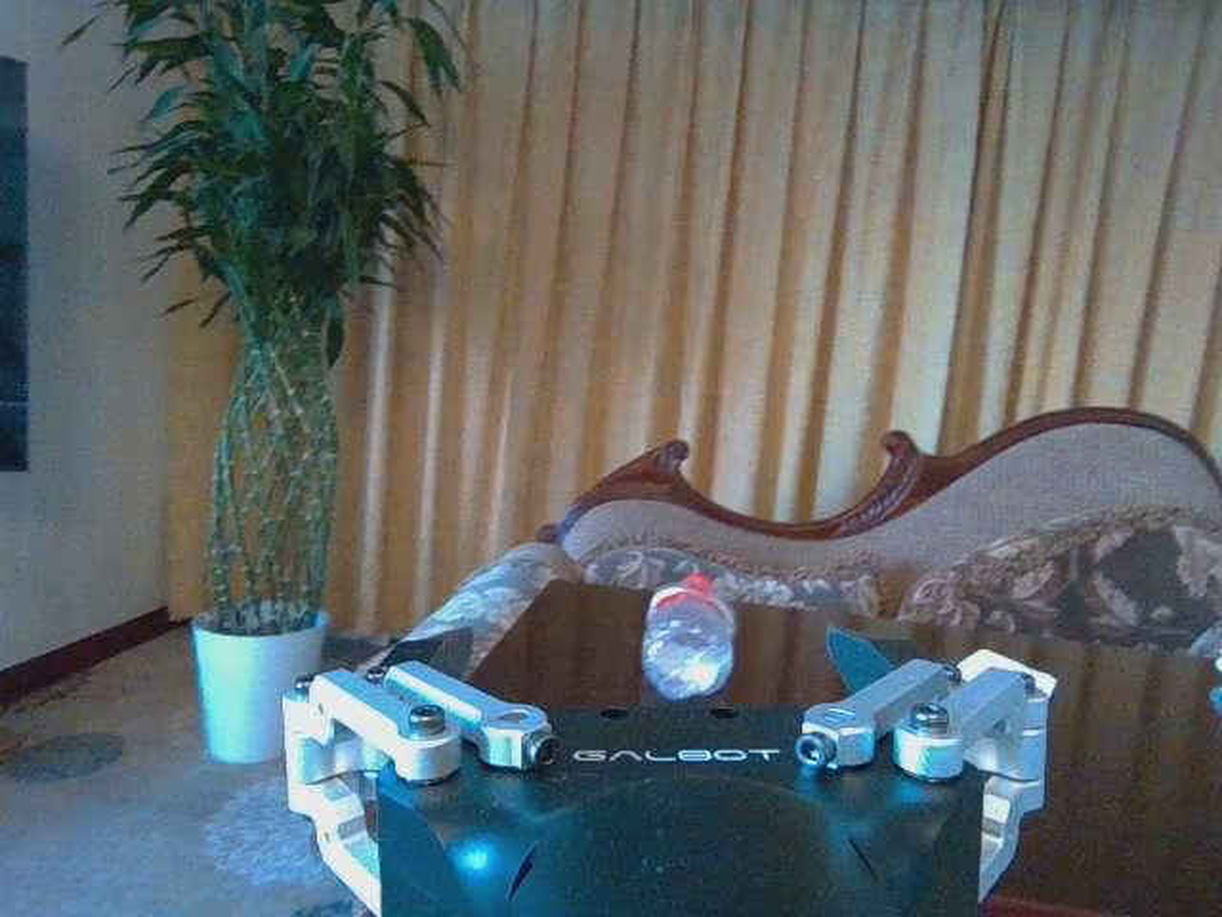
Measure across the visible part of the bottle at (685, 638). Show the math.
Real size ≈ 6.5 cm
Edges: (642, 638), (732, 638)
Size in the image = 732 - 642 = 90 px
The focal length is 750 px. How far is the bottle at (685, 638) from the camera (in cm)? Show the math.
Distance = focal length * real size / size in the image = 750 * 6.5 / 90 = 54.2 cm
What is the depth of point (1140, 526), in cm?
160.9
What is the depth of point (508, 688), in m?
0.535
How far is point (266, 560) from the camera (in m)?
1.971
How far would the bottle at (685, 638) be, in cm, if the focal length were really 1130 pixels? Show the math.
Distance = focal length * real size / size in the image = 1130 * 6.5 / 90 = 81.6 cm
